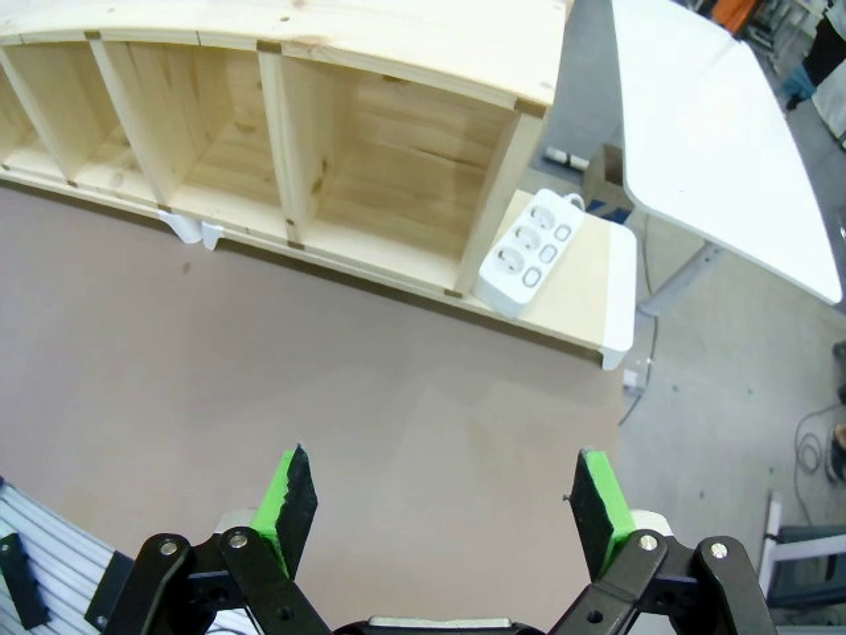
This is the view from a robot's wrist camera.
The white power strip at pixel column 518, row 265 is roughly 70 mm across.
